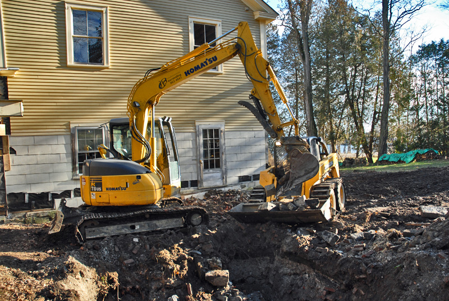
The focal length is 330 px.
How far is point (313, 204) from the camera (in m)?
5.902
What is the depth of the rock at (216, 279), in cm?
496.9
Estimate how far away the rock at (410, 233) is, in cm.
521.5
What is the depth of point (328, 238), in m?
5.402
